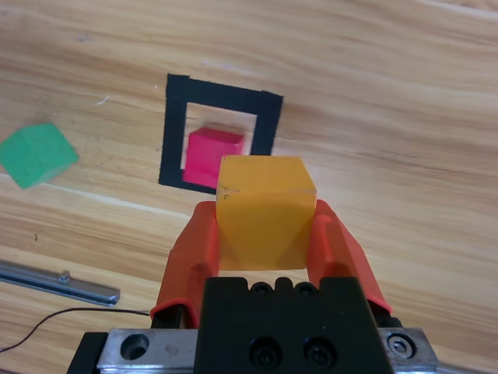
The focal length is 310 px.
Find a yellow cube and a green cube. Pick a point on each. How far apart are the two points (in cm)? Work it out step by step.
Yellow cube: pixel (265, 192), depth ≈ 12.0 cm
Green cube: pixel (36, 152), depth ≈ 25.8 cm
Offset in the image plane ≈ 19.1 cm
Depth offset = 25.8 - 12.0 = 13.8 cm
Distance = √(offset in the image plane² + depth offset²) = √(19.1² + 13.8²) = 23.6 cm
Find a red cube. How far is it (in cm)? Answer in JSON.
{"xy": [210, 144], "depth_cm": 23.7}
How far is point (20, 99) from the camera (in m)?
0.286
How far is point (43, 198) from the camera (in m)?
0.322
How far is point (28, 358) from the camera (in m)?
0.415
